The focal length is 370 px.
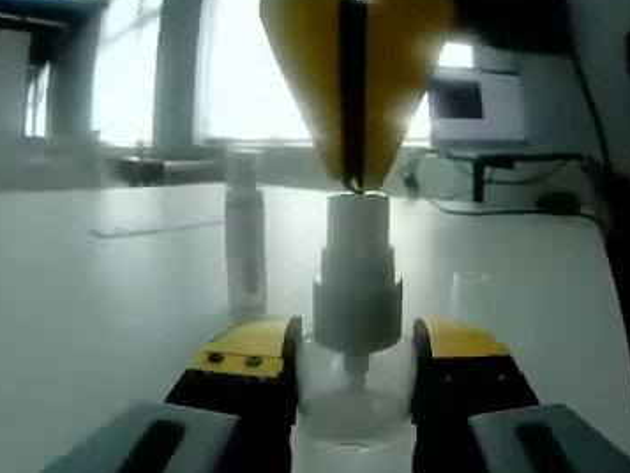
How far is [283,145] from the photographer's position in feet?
6.07

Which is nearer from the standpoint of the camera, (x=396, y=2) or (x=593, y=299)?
(x=396, y=2)

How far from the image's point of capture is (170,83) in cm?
244.7

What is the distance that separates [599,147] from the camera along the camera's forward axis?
866mm

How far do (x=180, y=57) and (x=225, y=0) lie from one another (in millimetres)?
557

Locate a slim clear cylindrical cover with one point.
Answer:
[247,230]

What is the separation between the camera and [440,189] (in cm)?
118.3

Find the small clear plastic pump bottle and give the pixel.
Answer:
(353, 445)

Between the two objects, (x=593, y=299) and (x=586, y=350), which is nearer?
(x=586, y=350)

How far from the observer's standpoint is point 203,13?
2.14m

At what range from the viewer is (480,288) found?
322 millimetres

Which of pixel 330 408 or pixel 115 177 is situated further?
pixel 115 177

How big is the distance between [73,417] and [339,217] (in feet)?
0.50

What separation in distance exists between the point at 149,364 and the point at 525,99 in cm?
119.1

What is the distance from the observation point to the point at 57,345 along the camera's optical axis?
0.19m

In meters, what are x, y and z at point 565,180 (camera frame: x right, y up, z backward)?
(0.759, 0.133, -0.946)

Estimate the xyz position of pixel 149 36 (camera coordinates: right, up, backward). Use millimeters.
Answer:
(-1485, 1647, -2671)

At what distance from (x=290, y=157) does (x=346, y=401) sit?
180.2 centimetres

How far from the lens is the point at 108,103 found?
3.24 metres
